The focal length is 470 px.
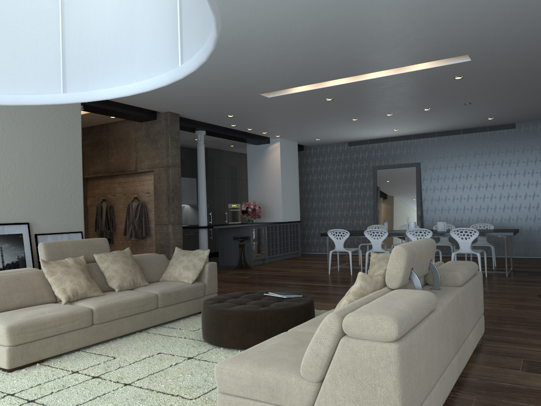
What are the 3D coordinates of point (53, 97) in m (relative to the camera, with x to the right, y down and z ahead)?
(-0.38, -0.18, 0.81)

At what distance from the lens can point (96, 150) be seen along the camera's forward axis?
9.22 meters

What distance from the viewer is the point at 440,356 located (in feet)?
8.56

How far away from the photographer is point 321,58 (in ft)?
18.5

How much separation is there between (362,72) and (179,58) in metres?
5.95

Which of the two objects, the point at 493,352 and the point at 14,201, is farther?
the point at 14,201

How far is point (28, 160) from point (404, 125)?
24.6ft

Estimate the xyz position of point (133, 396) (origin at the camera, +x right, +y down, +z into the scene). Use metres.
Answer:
(-0.87, 1.23, 2.98)

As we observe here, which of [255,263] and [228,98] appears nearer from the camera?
[228,98]

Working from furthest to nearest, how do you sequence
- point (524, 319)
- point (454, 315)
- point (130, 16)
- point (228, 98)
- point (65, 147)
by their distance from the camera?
point (228, 98) → point (65, 147) → point (524, 319) → point (454, 315) → point (130, 16)

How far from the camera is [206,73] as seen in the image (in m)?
6.07

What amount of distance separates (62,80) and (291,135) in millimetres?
10508

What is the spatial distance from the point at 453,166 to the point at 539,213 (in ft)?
6.88

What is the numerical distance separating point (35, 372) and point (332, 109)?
6.47 m

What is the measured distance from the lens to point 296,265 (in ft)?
33.8

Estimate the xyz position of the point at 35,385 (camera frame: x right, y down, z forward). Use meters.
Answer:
(-1.63, 1.26, 3.25)

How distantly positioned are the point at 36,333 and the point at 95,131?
626 cm

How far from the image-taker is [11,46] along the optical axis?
820 millimetres

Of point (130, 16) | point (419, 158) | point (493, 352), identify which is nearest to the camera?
point (130, 16)

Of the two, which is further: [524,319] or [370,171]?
[370,171]

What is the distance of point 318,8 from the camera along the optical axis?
4.25 m

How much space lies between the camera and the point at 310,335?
9.54 ft

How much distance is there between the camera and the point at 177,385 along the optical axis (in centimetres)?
315
